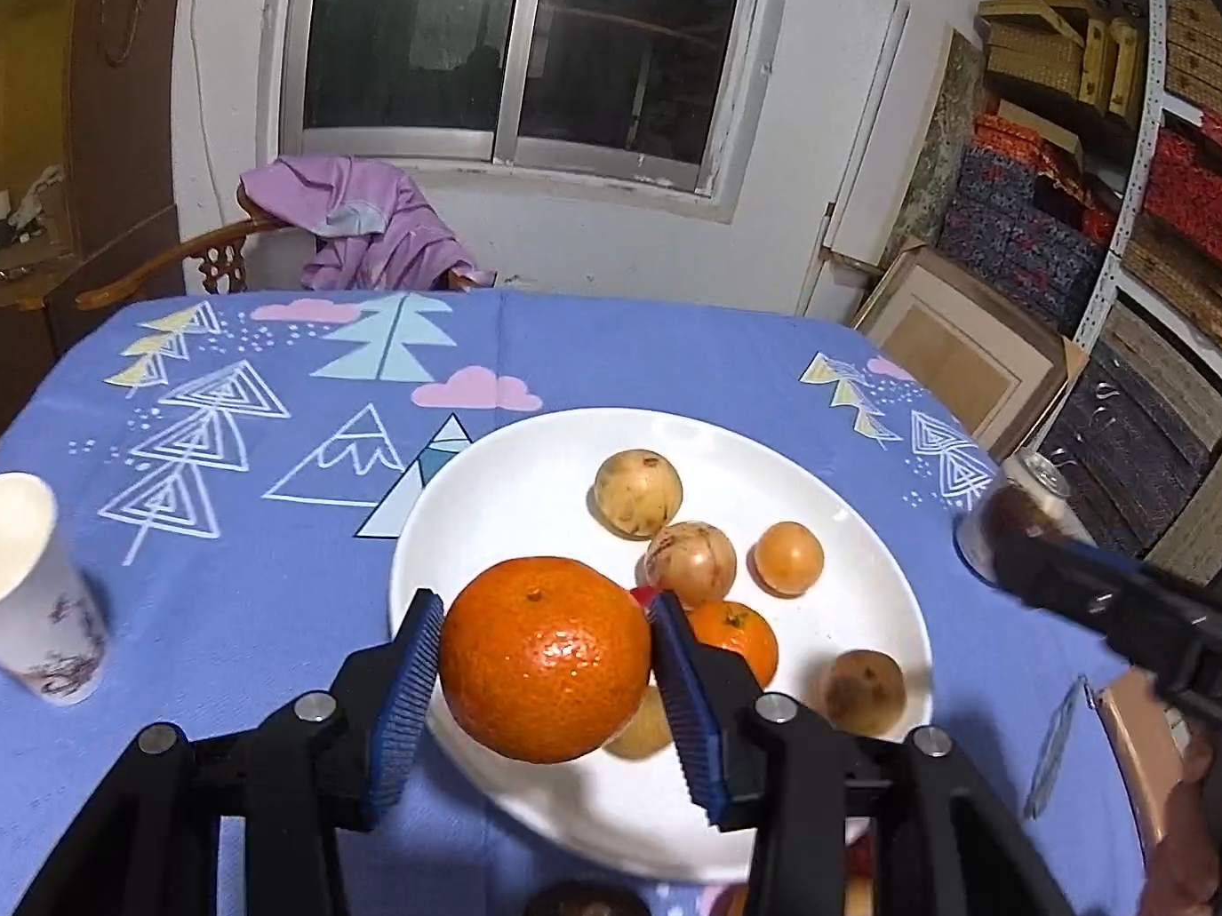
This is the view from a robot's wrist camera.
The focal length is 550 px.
The horizontal direction the white oval plate located at (509, 495) must move in the image to reach the small orange located at (722, 623) is right.
The way the purple cloth located at (381, 238) must go, vertically in the frame, to land at the big orange located at (544, 655) is down.
In the frame, the small orange located at (722, 623) relative to the purple cloth located at (381, 238) is on the right.
the depth move for the white oval plate located at (509, 495) to reach the purple cloth located at (381, 238), relative to the camera, is farther
In image terms, the vertical direction the small orange located at (722, 623) must move to reach the purple cloth located at (381, 238) is up.
Pushing the big orange located at (544, 655) to the white oval plate located at (509, 495) moves it, in depth from the camera, farther
Pushing the big orange located at (544, 655) to the small orange located at (722, 623) moves it, in depth from the camera, farther
Sliding the big orange located at (544, 655) over to the white oval plate located at (509, 495) would move it in the image in this vertical direction: up.
